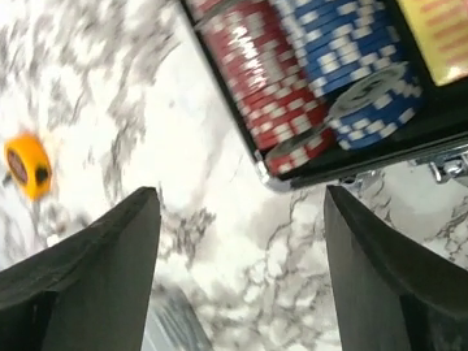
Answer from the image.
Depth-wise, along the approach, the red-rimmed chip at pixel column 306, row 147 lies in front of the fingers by 0.05 meters.
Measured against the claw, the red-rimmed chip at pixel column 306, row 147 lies right.
